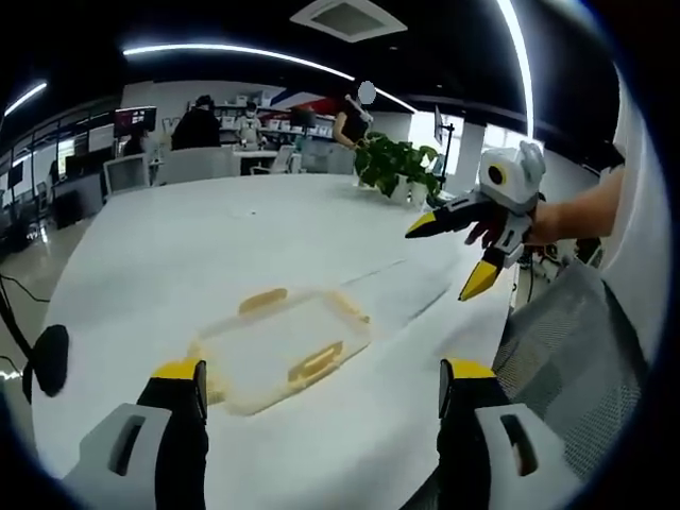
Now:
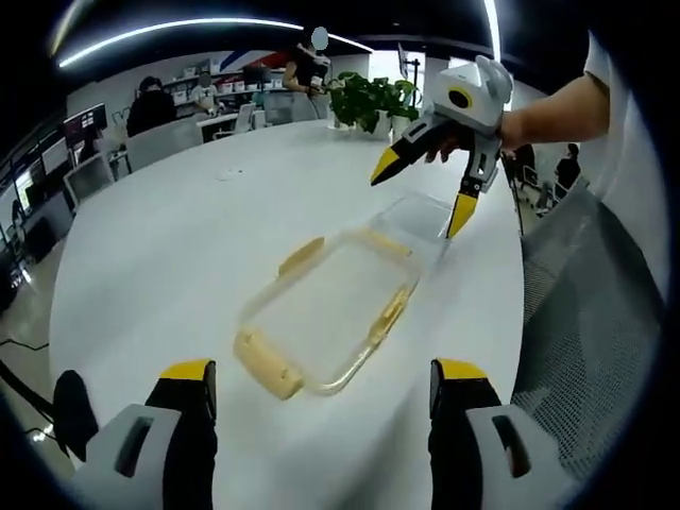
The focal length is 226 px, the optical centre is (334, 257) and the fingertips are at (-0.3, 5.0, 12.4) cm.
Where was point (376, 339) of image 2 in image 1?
[296, 384]
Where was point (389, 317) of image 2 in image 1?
[312, 368]
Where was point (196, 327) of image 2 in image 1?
[166, 331]
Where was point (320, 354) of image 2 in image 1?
[248, 381]
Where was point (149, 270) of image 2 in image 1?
[148, 276]
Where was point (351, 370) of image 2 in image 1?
[267, 402]
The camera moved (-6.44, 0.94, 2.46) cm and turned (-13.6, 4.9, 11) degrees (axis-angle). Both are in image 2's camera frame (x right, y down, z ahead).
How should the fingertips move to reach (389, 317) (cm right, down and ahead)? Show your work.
Same point in image 1: (312, 368)
Lens distortion: small
With the camera's turn undone = (312, 368) rotated by (13.6, -4.9, -11) degrees = (310, 312)
Shift in x = 310 - 389 = -79 px
Pixels from centre = 310 - 334 = -24 px
Depth = (focal length * move right - pixels from centre * move ahead) / shift = (226 * (-6.44) - (-24) * 2.46) / (-79) = (-1455.44 - (-59.04)) / (-79) = -1396.4 / (-79) = 17.7 cm
Right of the camera: about 4.5 cm
Down from the camera: about 4.9 cm
Offset = (right, down, depth) - fingertips = (4.5, 4.9, 17.7) - (-0.3, 5.0, 12.4) = (4.8, -0.1, 5.3) cm
Would the fingertips close on that exact spot? no
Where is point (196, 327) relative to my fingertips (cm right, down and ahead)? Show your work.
Same point in image 1: (166, 331)
Lens distortion: too large to triangulate
Depth by eye: about 17.4 cm
Right of the camera: about -12.9 cm
Down from the camera: about 6.5 cm
Offset = (right, down, depth) - fingertips = (-12.9, 6.5, 17.4) - (-0.3, 5.0, 12.4) = (-12.6, 1.5, 5.0) cm
Would the fingertips close on that exact spot? no
